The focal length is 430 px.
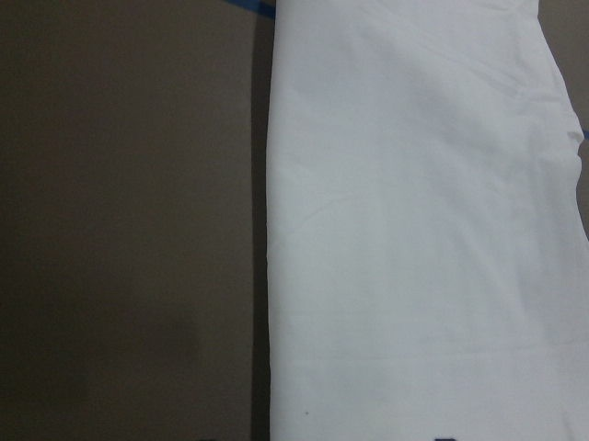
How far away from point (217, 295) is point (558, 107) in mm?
402

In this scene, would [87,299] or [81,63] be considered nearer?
[87,299]

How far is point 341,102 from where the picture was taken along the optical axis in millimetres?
291

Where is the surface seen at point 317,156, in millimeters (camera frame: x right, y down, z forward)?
(14, -42, 270)

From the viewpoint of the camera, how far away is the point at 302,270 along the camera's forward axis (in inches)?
9.91

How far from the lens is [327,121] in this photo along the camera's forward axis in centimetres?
28.1

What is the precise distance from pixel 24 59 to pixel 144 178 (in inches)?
3.11

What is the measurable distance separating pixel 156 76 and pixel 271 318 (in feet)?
0.486

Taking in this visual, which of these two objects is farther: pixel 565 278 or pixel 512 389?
pixel 565 278

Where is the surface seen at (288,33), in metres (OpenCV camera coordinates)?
(-0.004, -0.125, 0.282)

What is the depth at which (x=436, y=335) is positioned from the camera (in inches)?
11.47

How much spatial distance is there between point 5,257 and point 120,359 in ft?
0.221

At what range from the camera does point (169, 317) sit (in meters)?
0.213

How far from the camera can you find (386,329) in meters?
0.273

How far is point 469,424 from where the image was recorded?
0.289 m

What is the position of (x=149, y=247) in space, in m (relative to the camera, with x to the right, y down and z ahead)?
(-0.073, 0.012, 0.216)

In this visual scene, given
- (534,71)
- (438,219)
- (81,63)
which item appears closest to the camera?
(81,63)

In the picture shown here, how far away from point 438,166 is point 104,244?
0.784 ft

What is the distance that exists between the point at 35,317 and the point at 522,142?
39.3cm

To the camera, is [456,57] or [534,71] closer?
[456,57]

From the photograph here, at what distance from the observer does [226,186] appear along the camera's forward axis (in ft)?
0.794

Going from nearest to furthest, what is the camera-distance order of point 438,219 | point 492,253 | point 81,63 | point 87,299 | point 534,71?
1. point 87,299
2. point 81,63
3. point 438,219
4. point 492,253
5. point 534,71

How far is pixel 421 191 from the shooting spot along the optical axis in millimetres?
311
